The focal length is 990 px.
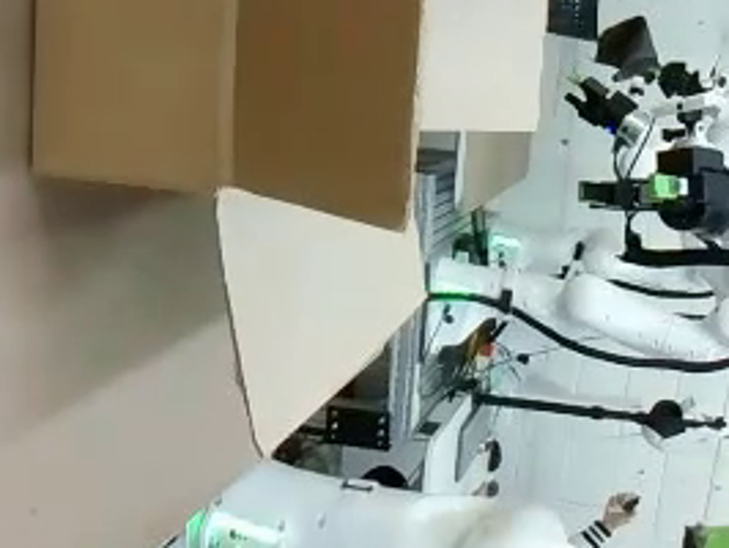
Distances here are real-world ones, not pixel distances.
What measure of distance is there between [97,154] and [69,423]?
160 mm

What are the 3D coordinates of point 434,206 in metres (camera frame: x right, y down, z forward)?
(0.150, -0.143, 2.124)

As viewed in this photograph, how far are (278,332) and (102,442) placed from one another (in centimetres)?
14.7

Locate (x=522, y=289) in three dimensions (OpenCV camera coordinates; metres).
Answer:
(0.335, 0.032, 2.100)

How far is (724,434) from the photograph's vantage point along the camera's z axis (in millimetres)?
3435

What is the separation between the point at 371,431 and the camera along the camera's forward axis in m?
2.157

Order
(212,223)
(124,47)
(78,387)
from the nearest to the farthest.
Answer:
(124,47) → (78,387) → (212,223)

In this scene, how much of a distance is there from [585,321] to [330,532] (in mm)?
1118

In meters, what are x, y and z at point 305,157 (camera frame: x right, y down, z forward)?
(-0.023, -0.046, 0.390)

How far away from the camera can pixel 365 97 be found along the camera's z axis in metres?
0.360

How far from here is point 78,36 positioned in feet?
1.441

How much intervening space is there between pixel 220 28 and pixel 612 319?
5.612ft

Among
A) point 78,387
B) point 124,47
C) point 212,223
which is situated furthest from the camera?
point 212,223

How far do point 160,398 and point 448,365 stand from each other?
1.804m

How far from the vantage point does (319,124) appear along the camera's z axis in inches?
15.04

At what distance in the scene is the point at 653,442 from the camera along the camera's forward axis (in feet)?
11.429

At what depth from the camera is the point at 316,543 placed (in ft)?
3.432

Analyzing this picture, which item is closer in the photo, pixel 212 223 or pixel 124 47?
pixel 124 47

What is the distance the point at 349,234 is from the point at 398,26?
0.281m

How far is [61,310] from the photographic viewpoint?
1.654ft

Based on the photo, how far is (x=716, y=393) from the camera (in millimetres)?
3419
